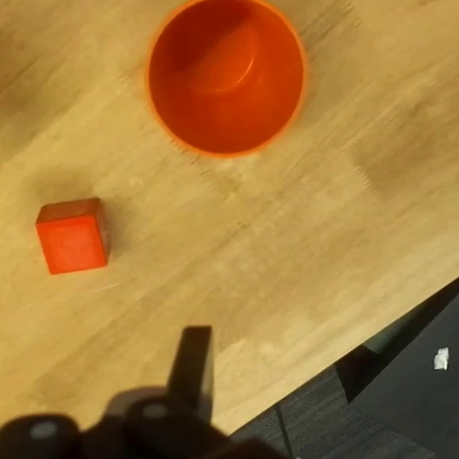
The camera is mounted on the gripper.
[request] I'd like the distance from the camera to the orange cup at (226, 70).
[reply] I'd estimate 37 centimeters.
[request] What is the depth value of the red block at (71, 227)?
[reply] Roughly 38 centimeters.
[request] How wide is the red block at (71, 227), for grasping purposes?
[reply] Roughly 4 centimeters.
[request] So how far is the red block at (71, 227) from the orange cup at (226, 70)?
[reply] They're about 13 centimeters apart.
